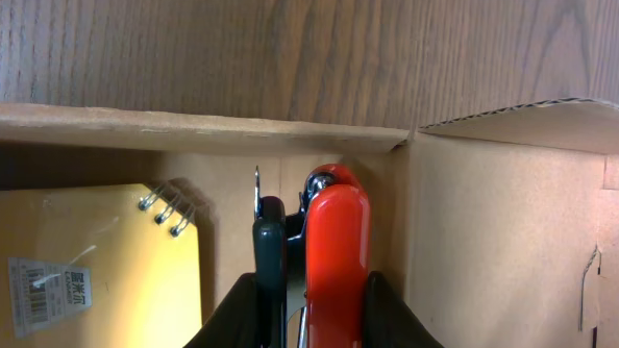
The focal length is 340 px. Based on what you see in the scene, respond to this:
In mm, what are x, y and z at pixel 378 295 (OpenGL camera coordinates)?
(16, -28, -78)

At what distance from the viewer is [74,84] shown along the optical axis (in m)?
0.142

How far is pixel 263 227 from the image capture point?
8.2 cm

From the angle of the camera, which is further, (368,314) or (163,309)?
(163,309)

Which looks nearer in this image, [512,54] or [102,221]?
[102,221]

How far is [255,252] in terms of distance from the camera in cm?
8.3

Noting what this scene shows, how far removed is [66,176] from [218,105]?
0.072 metres

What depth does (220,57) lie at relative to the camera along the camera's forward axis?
0.542 ft

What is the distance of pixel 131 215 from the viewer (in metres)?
0.139

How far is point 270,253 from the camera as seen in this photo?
8.2cm

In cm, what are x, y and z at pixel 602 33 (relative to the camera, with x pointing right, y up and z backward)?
(25.3, 12.1, -29.3)

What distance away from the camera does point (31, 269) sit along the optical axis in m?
0.127

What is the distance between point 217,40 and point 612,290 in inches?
8.72

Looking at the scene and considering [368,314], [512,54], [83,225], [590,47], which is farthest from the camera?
[590,47]

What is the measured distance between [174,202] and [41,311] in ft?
0.209

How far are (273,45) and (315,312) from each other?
140mm

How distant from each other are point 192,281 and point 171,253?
0.016 m

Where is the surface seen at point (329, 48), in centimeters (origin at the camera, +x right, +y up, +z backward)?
(1.1, 7.0, -18.9)

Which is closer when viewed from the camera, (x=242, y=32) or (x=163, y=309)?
(x=163, y=309)

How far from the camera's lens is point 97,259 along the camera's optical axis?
0.135 meters

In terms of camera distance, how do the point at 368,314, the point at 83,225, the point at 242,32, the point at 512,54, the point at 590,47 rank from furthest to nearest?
the point at 590,47, the point at 512,54, the point at 242,32, the point at 83,225, the point at 368,314

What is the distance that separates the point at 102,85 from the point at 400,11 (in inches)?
6.67

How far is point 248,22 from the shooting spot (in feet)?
0.558
